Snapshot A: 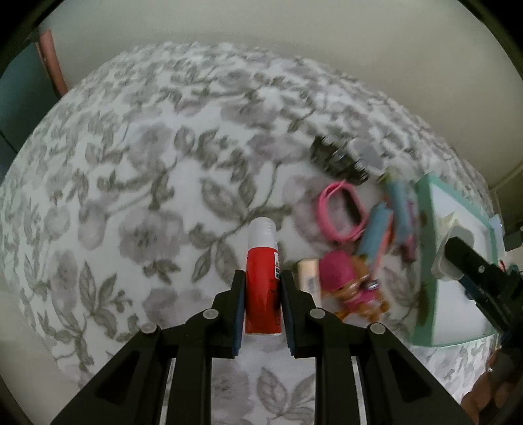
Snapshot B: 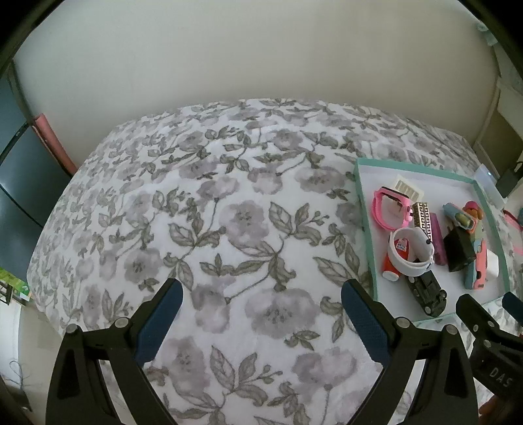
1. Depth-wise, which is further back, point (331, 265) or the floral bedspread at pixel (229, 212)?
floral bedspread at pixel (229, 212)
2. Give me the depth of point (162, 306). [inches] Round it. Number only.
3
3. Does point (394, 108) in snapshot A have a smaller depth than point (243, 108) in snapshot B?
yes
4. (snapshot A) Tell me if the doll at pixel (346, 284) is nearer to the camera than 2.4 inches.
no
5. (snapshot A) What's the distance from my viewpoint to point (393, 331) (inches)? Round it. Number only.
6
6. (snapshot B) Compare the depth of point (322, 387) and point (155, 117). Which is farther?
point (155, 117)
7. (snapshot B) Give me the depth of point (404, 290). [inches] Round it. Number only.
7
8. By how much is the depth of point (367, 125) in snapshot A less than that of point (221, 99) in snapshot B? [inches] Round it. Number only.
10
